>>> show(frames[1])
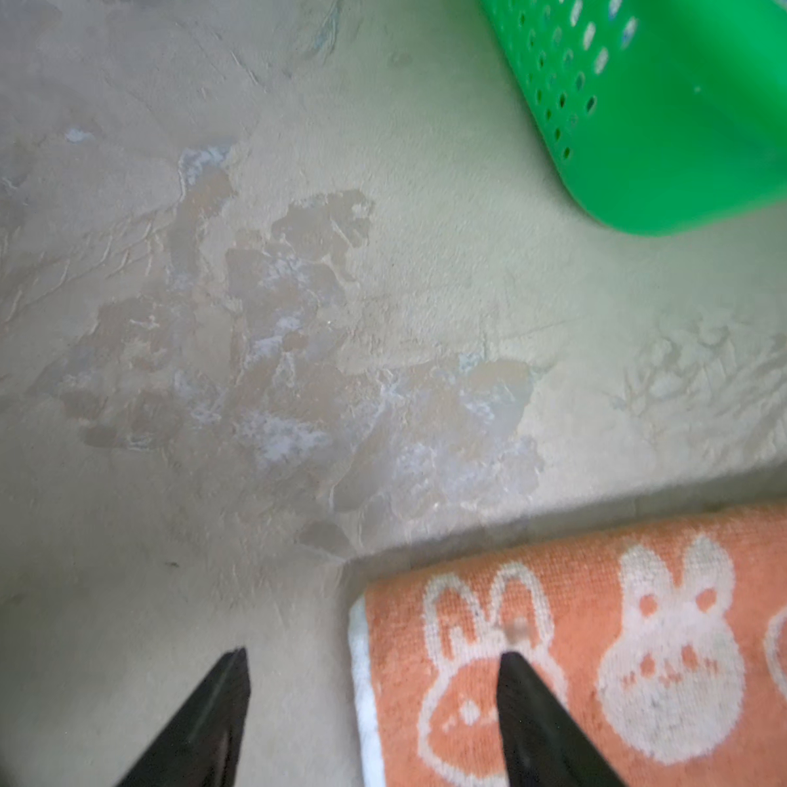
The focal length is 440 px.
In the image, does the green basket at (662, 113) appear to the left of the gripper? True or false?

false

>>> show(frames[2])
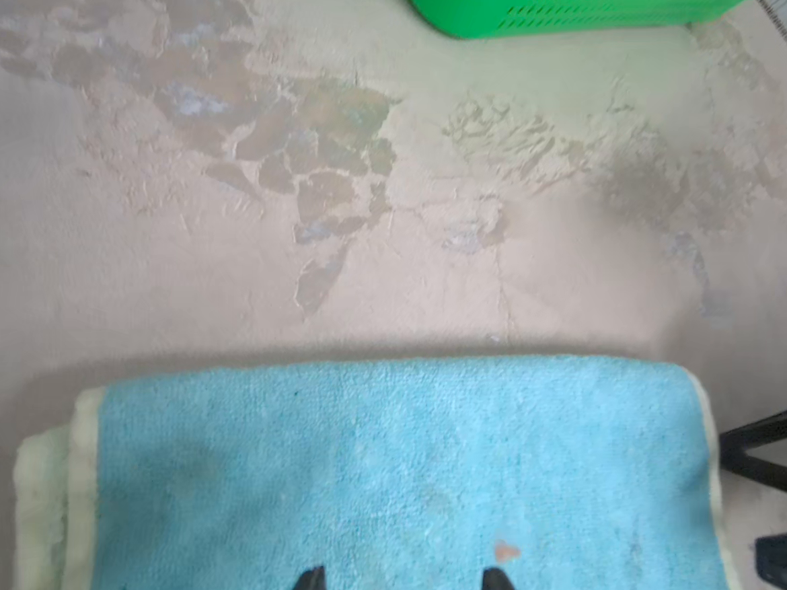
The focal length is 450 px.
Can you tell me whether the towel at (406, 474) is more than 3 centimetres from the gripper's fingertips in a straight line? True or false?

true

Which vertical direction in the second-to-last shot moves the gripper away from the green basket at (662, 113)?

down

